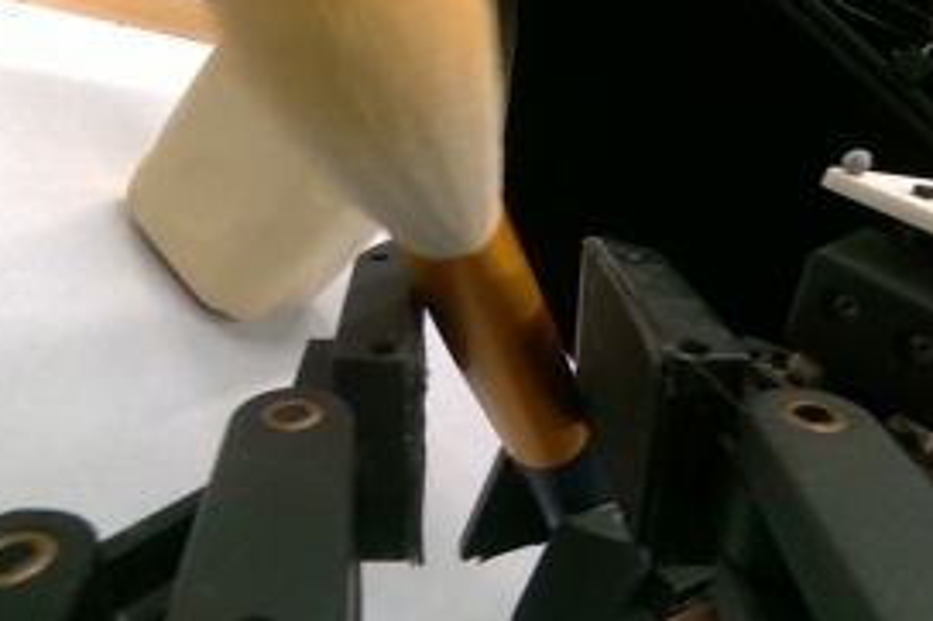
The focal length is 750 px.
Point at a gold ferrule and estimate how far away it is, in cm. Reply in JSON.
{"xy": [481, 296], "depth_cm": 9.9}
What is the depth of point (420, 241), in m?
0.093
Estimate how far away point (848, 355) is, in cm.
18.0
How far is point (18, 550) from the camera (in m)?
0.059
